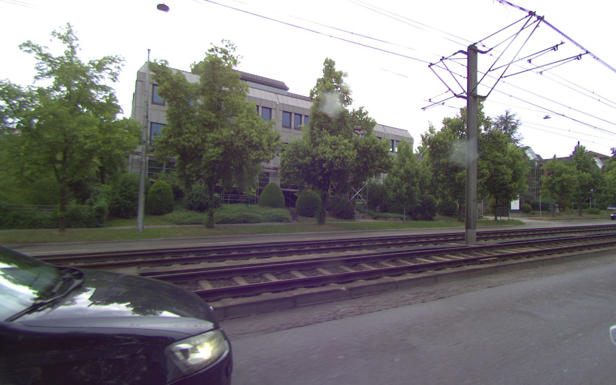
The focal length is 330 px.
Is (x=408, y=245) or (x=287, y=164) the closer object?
(x=408, y=245)

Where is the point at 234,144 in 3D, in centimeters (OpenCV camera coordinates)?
(-411, -255, 1840)

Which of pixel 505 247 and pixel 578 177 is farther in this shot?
pixel 578 177

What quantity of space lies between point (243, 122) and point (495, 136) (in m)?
24.6

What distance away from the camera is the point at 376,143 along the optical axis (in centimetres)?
2273

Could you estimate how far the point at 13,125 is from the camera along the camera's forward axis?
15.3m

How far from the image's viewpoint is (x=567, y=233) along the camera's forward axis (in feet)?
52.1

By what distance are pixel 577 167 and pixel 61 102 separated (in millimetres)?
55257

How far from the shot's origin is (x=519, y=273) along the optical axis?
680cm

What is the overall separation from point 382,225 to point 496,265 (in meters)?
16.6

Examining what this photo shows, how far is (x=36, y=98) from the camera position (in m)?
13.8

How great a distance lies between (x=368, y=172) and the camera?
23.6 meters

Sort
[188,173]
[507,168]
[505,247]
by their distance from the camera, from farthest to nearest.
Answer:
1. [507,168]
2. [188,173]
3. [505,247]

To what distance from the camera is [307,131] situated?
22362 millimetres

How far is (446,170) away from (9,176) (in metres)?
31.4

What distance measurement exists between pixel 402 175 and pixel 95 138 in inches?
839

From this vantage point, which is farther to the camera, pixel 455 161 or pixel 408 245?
pixel 455 161

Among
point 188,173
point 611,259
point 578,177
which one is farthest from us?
point 578,177

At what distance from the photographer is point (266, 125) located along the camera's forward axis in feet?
59.3

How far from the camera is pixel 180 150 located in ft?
61.6

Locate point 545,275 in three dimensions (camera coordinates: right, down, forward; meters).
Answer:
(4.81, 1.63, 6.66)

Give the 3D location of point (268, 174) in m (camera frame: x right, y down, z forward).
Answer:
(-4.08, -1.76, 33.70)

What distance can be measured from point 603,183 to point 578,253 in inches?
2036
